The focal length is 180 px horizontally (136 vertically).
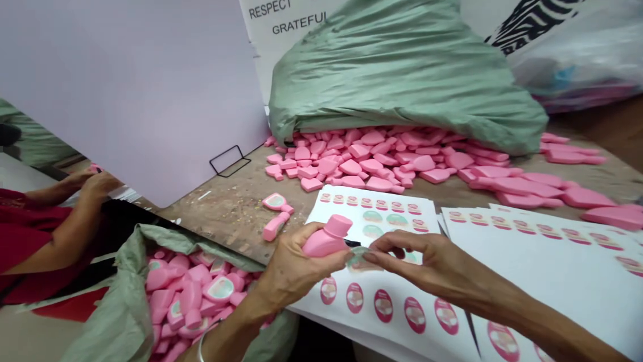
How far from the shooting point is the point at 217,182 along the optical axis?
562 millimetres

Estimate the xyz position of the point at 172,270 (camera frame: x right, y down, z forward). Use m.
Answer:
(-0.348, 0.282, 0.361)

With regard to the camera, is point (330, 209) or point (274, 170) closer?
point (330, 209)

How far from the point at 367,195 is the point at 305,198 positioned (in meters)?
0.161

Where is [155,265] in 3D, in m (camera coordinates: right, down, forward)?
(-0.437, 0.300, 0.396)

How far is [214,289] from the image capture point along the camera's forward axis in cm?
33.8

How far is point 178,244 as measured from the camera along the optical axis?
407mm

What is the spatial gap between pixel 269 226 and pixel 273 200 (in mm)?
116

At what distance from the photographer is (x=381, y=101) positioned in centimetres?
61.3

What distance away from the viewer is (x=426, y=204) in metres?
0.482

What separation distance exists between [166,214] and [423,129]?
882 mm

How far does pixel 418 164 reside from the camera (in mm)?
573

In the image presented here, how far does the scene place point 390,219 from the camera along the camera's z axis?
0.437m

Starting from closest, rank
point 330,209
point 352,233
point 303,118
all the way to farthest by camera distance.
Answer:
point 352,233
point 330,209
point 303,118

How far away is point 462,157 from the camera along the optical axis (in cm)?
58.9

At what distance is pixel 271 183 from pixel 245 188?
88 mm

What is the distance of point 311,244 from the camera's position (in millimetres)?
205

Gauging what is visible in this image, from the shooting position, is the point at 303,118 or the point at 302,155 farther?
the point at 302,155

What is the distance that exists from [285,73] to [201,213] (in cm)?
76.6

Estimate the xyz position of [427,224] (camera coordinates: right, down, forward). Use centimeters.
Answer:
(21.2, 12.0, 43.1)

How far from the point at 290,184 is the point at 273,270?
390 mm

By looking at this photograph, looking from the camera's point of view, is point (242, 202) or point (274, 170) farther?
point (274, 170)

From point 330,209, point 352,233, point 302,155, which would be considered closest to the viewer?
point 352,233
